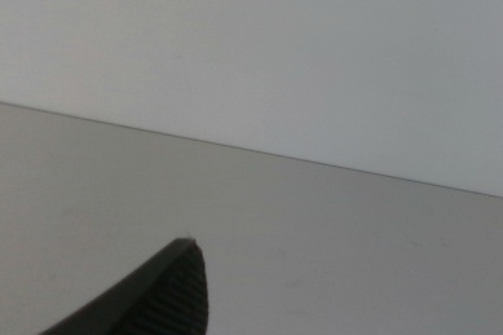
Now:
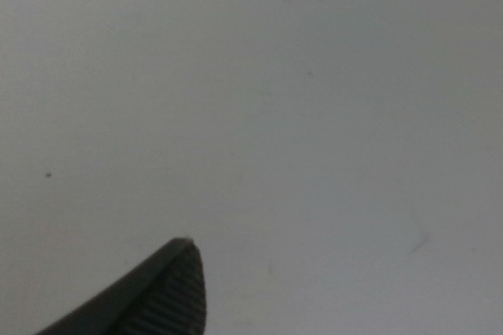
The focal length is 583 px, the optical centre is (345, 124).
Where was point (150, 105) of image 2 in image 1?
out of view
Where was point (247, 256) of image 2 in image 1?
out of view
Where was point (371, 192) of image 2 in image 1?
out of view
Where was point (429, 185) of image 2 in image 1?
out of view
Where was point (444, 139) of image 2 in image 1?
out of view
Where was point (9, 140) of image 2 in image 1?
out of view
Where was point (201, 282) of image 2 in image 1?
on the gripper
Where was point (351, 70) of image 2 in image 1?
out of view
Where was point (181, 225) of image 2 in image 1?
out of view
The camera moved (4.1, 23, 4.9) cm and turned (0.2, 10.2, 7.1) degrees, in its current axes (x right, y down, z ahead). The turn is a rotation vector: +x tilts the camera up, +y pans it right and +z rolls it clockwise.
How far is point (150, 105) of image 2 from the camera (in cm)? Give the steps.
Match in image 1: out of view, so can't triangulate
Estimated depth ≈ 39.5 cm
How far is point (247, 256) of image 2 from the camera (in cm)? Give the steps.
Match in image 1: out of view, so can't triangulate
Estimated depth ≈ 29.2 cm
